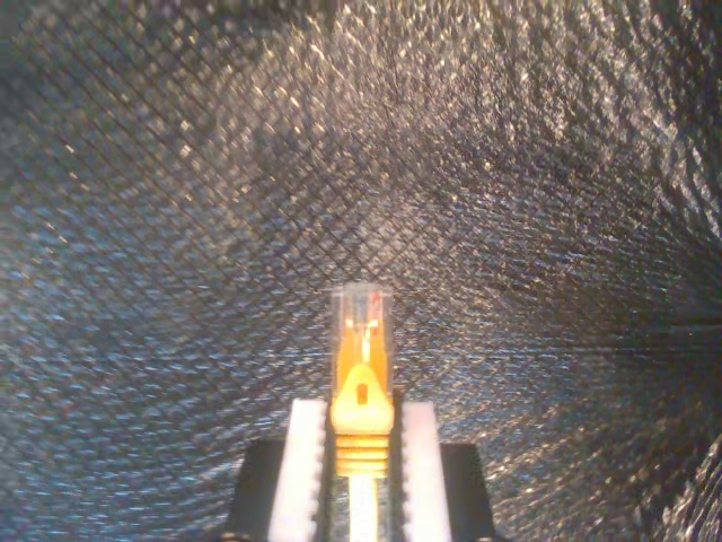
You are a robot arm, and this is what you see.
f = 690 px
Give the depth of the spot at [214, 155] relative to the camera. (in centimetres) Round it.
approx. 36 cm
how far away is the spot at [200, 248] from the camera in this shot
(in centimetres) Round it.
approx. 36 cm
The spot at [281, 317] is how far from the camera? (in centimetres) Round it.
approx. 36 cm
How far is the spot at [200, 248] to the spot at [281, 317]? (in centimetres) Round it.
approx. 6 cm
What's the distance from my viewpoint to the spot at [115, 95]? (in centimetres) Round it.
approx. 36 cm
